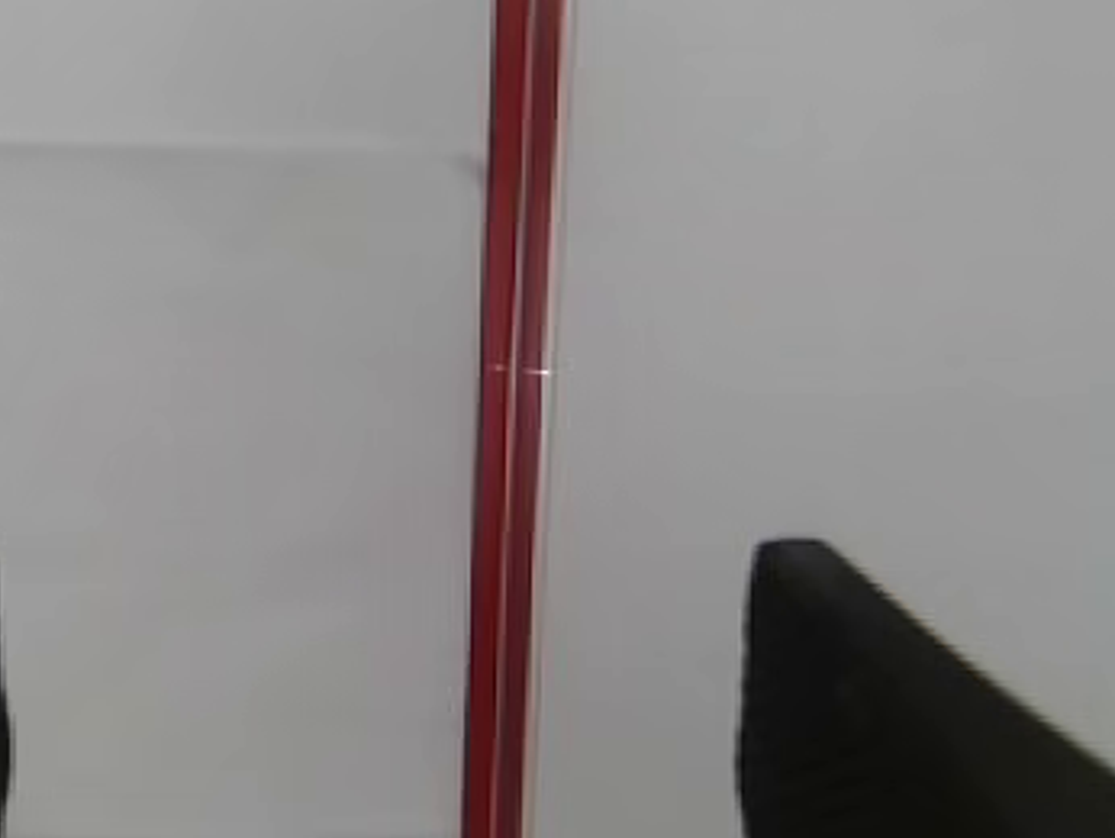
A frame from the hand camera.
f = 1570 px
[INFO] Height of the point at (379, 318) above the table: 0.0 cm
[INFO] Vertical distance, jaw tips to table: 13.1 cm
